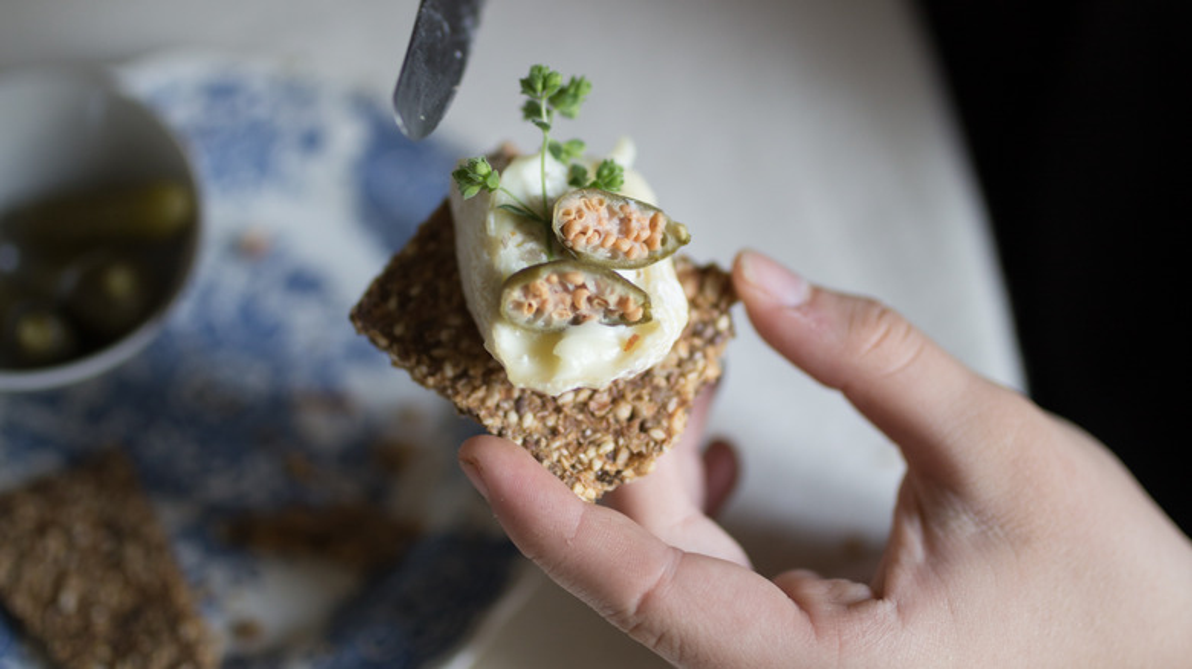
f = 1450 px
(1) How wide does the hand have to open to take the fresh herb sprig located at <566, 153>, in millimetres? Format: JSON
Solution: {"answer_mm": 25}
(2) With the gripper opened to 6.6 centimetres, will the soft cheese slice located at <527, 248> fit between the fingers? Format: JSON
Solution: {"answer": true}
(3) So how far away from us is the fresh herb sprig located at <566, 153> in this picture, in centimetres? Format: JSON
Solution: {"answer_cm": 25.3}
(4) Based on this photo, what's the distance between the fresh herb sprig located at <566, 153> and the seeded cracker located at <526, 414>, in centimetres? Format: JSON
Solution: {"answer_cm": 4.7}
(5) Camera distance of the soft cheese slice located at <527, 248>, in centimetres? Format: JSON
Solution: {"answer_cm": 24.4}
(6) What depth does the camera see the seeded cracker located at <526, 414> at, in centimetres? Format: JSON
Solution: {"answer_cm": 25.9}
